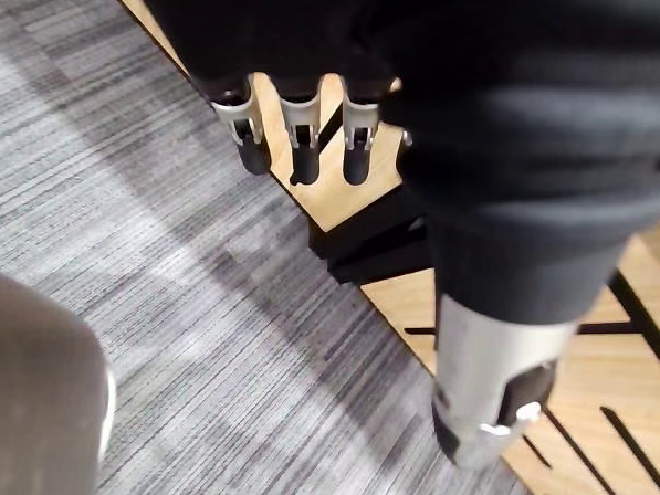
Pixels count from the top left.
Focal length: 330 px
### Work out whether the spot at (339,323) or the spot at (284,82) is the more distant one.
The spot at (339,323), by depth.

### Next, the distance between the spot at (117,140) and the spot at (199,63).
It comes to 75.3 cm.

### Give me the range from the camera to the spot at (173,322).
62.5 cm.

### Figure out whether the spot at (52,217) or the spot at (199,63) is nearer the camera.
I'd say the spot at (199,63).

### Would you say the spot at (217,428) lies more than 100 cm from where the camera is? (yes/no)
no

### Would you say the spot at (117,140) sits under 40 cm away from the camera? (yes/no)
no

